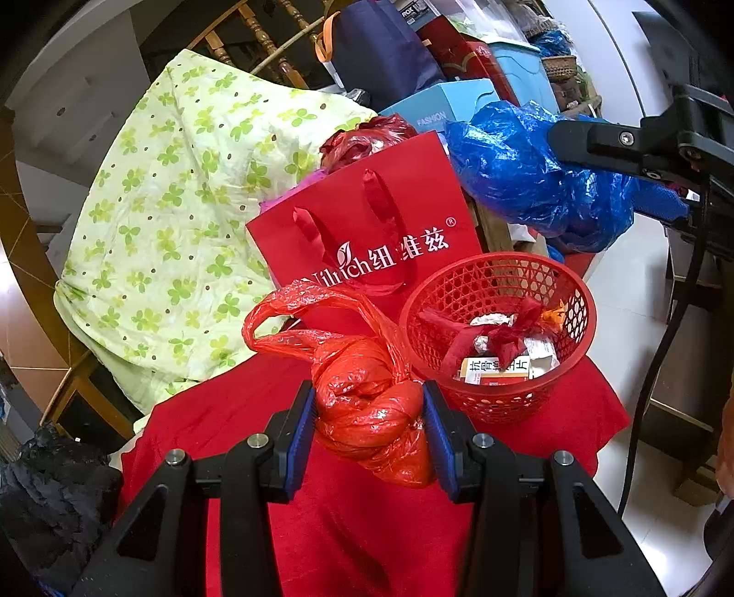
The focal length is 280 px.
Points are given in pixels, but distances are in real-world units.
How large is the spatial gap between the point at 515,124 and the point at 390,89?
0.67 metres

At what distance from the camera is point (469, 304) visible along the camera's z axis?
0.42 meters

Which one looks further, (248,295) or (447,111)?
(248,295)

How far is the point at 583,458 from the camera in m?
0.23

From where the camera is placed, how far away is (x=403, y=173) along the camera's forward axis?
1.154 feet

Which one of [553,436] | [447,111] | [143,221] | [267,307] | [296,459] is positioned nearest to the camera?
[296,459]

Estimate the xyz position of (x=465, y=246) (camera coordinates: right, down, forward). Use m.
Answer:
(0.150, -0.103, 0.396)

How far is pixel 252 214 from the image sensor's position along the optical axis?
32.34 inches

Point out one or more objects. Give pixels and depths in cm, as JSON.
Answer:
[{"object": "red paper bag", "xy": [367, 221], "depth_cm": 40.3}, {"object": "green clover-print quilt", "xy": [183, 221], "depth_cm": 91.2}, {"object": "red cloth", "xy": [367, 527], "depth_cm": 27.9}, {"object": "red basket", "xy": [497, 330], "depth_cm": 30.5}, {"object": "red plastic bag", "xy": [371, 413], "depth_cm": 10.0}]

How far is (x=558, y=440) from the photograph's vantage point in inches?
10.34

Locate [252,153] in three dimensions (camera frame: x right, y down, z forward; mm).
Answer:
(-325, -464, 665)

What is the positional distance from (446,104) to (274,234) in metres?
0.44

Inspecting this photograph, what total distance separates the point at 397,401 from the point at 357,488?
12.20 inches

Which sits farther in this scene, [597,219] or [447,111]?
[447,111]

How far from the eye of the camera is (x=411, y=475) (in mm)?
98

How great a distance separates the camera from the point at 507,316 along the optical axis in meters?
0.41

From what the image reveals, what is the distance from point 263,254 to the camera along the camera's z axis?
0.48 m

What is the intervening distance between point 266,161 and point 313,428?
784 mm
